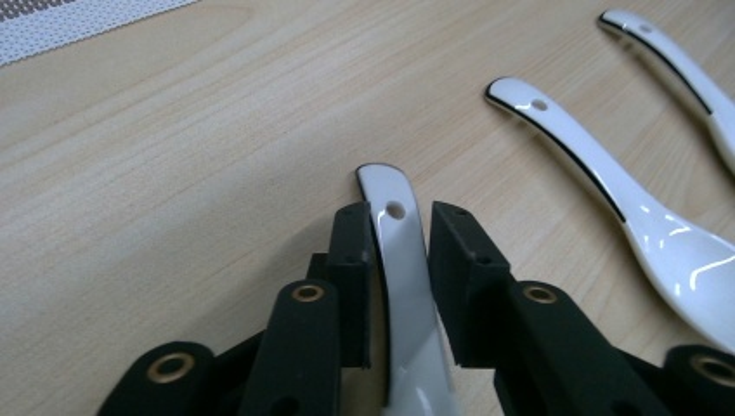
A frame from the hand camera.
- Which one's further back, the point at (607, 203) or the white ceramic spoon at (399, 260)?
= point at (607, 203)
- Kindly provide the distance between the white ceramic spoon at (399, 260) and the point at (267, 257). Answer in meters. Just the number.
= 0.038
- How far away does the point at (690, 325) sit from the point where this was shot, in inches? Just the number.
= 5.3
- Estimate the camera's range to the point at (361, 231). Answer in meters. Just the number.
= 0.083
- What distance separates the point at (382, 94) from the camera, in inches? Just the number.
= 5.4
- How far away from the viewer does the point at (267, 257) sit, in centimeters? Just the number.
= 10.6
